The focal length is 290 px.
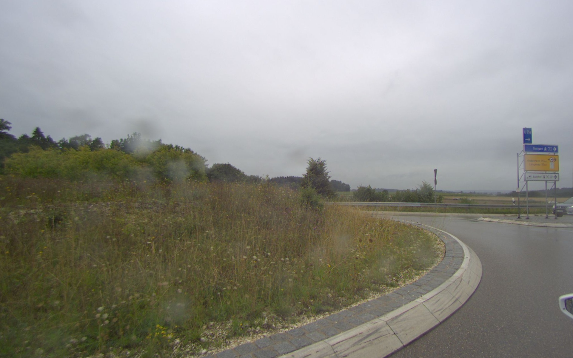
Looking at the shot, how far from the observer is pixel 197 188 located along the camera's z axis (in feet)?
28.3

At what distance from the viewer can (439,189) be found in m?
30.5

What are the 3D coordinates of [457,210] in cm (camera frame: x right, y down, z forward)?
(1441, 241, 2502)

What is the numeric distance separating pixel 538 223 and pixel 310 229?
1532 centimetres

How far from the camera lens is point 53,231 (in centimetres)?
484

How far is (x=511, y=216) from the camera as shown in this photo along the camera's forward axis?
16688 mm

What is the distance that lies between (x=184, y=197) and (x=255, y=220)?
2.37 metres

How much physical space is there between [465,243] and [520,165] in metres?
14.1

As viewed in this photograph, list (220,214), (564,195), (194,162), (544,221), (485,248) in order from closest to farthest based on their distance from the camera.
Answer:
(220,214), (485,248), (194,162), (544,221), (564,195)

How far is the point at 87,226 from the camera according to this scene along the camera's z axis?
5.07 metres

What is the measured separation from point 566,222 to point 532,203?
44.2ft

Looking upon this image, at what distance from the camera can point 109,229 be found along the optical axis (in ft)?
17.3

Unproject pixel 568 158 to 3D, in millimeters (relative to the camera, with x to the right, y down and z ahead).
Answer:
(16453, -1261, 17273)

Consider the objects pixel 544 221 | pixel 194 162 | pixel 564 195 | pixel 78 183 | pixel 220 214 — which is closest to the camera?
pixel 220 214

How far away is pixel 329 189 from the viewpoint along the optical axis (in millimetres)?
37250

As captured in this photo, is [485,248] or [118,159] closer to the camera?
[485,248]

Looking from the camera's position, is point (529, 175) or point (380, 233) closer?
point (380, 233)

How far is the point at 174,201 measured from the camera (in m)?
7.36

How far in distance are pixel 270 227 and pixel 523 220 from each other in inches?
633

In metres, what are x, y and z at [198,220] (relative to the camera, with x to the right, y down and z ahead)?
(-1.92, 0.80, 6.21)

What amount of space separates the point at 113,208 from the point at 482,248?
8701 millimetres

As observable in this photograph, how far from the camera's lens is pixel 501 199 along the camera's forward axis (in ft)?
105
